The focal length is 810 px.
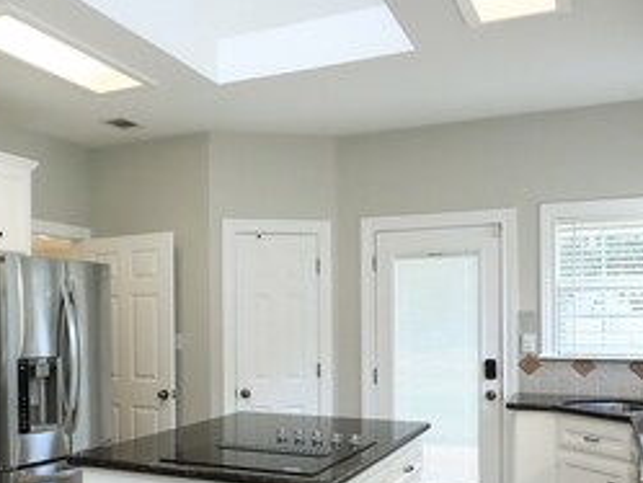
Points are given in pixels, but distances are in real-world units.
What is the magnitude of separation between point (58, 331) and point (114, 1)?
1.64 m

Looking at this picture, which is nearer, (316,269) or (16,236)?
(16,236)

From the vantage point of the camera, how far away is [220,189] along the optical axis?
17.7 ft

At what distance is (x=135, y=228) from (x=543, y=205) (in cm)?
257

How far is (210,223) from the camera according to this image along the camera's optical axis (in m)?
5.31

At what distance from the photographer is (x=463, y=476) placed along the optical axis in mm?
5430

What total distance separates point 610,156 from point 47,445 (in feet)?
12.0

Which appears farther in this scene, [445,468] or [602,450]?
[445,468]

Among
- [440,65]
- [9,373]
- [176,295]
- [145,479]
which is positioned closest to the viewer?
[145,479]

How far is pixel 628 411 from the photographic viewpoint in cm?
450

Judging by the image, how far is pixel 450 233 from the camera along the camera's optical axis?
18.3 ft

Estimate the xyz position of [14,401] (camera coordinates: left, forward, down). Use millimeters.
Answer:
(1440, 3584, 753)

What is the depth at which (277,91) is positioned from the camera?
4587mm

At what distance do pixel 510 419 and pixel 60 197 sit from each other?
3.20 m

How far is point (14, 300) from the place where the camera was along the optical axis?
3.69 meters

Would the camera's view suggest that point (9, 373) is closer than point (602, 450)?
Yes

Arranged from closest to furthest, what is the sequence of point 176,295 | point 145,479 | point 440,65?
point 145,479
point 440,65
point 176,295

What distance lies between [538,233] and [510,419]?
1.15 meters

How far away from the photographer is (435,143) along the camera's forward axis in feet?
18.6

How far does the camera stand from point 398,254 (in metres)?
5.65

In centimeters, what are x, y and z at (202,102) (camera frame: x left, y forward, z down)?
(68, 465, -78)

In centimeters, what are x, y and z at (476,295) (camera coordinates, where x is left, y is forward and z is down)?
(-94, 550, 36)

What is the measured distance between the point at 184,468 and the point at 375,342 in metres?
3.26
